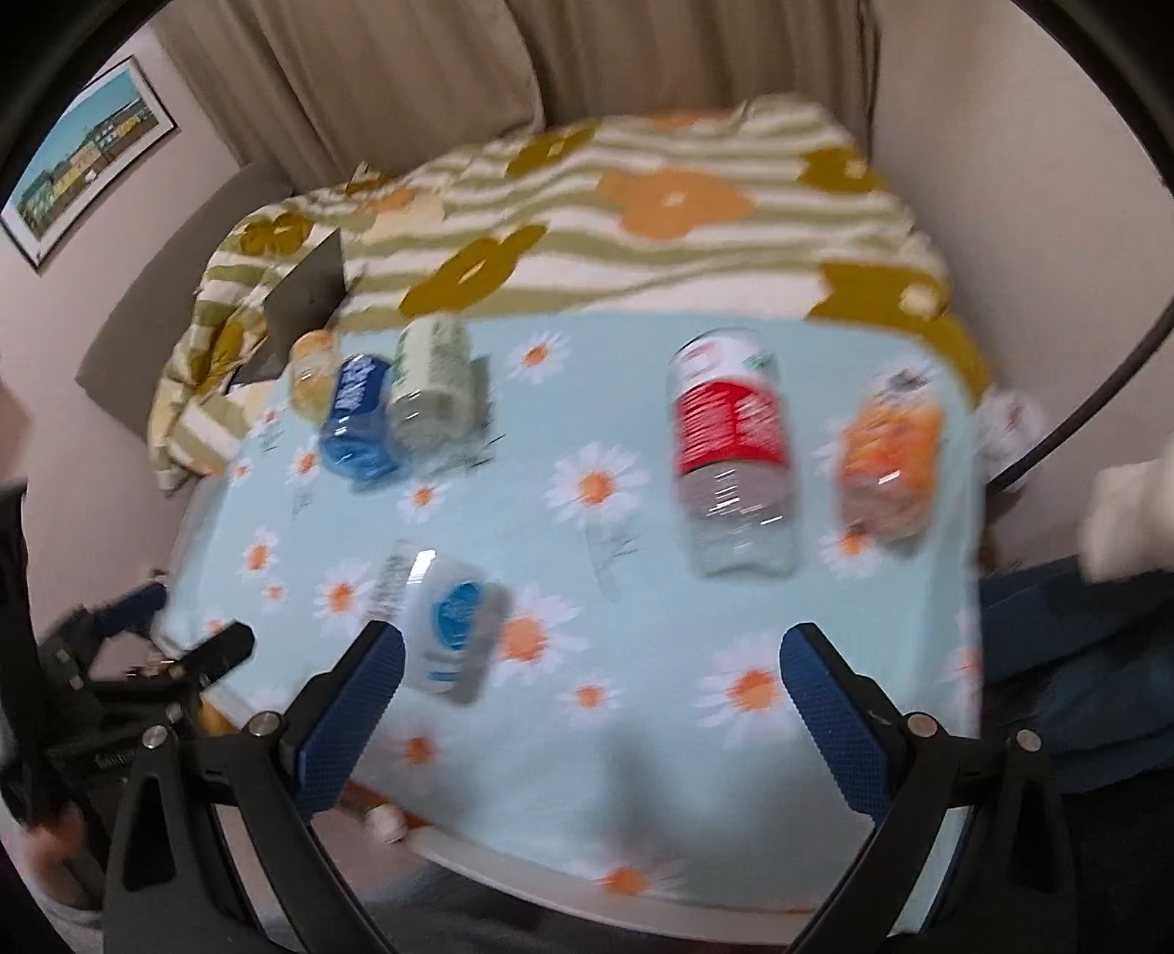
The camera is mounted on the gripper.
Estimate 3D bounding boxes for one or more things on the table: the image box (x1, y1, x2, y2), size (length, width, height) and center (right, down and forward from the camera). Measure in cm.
1. small orange bottle: [839, 371, 944, 542]; [8.7, 5.8, 5.8]; [17.1, -1.2, 21.8] cm
2. white plastic container: [669, 329, 798, 576]; [12.5, 6.4, 6.0]; [8.1, -1.4, 24.2] cm

